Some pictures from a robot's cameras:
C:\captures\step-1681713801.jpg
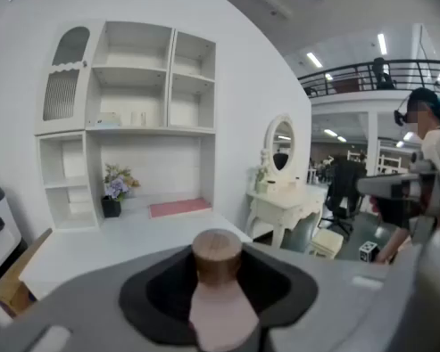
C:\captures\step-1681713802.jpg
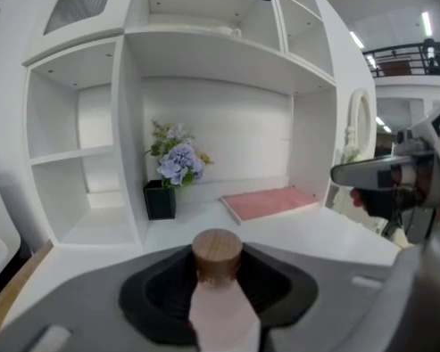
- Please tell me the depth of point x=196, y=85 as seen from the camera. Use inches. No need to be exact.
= 18
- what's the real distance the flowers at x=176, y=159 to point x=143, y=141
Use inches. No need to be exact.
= 8
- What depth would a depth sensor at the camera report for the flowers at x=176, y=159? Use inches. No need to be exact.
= 12
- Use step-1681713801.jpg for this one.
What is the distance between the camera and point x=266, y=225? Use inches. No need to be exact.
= 65
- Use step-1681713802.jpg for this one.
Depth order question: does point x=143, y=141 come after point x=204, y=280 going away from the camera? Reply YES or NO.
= YES
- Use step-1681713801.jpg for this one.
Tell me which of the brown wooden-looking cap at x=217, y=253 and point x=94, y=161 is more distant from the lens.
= point x=94, y=161
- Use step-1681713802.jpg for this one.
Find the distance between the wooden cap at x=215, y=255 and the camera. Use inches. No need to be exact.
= 3
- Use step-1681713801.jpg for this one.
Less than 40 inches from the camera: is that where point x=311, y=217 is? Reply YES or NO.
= NO
